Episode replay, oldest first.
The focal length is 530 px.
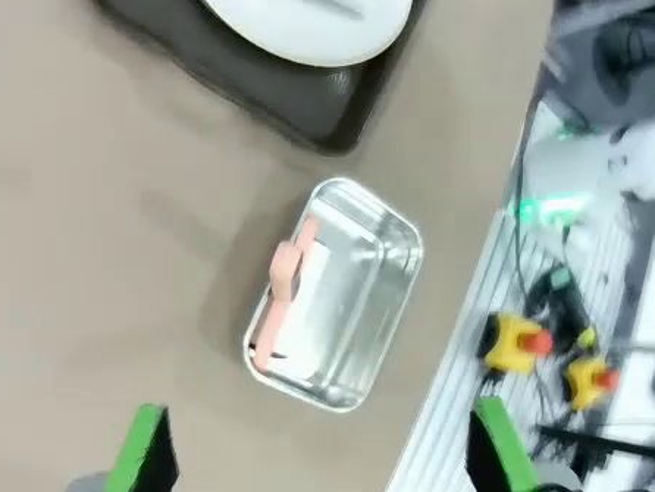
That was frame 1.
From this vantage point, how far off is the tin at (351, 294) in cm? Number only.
51.5
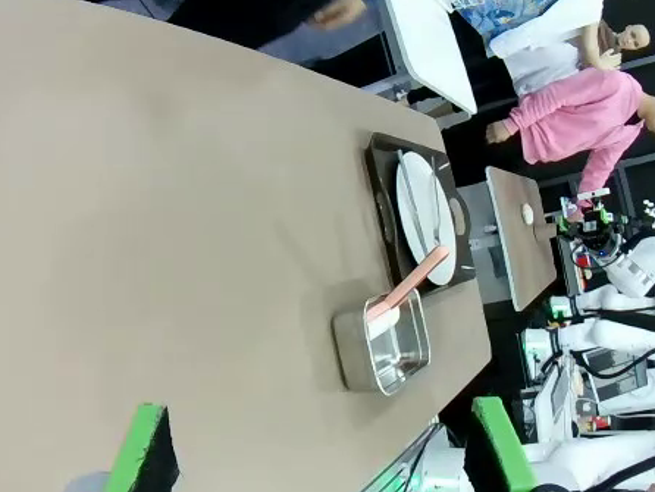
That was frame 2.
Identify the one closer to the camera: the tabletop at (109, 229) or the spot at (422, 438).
tabletop at (109, 229)
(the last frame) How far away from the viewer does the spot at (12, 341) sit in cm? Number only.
33.3
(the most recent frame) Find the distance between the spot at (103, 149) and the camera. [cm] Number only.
44.1
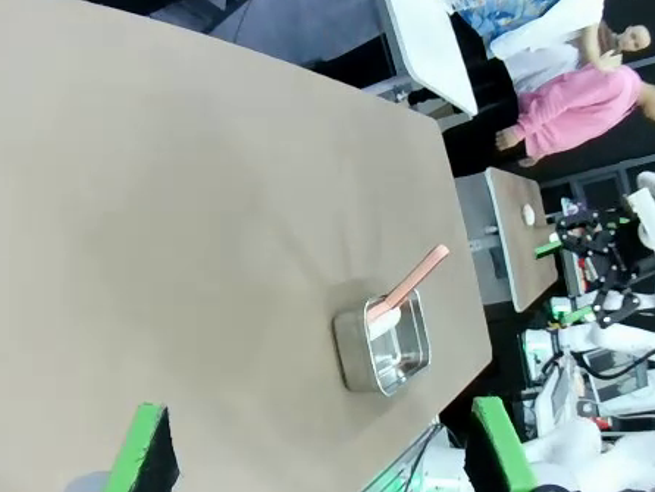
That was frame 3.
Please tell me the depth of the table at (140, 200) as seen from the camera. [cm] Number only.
46.6
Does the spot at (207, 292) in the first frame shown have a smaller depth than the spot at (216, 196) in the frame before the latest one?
Yes
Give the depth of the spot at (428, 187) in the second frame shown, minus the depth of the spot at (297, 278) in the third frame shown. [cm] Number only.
39.5
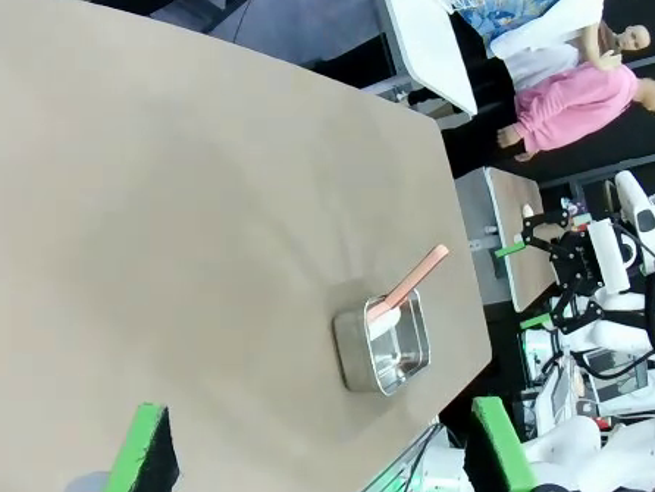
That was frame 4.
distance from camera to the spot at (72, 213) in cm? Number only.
40.2
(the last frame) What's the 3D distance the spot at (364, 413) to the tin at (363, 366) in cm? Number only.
9.4
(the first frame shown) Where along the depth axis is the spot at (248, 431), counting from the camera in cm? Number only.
45.8
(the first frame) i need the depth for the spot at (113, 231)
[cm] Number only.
41.1
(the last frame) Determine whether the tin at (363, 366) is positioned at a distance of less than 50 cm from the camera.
No
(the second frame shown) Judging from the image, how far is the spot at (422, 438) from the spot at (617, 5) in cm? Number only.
433.9
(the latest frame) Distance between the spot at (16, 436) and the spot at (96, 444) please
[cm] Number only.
6.9
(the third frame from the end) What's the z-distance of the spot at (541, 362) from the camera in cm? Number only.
211.8
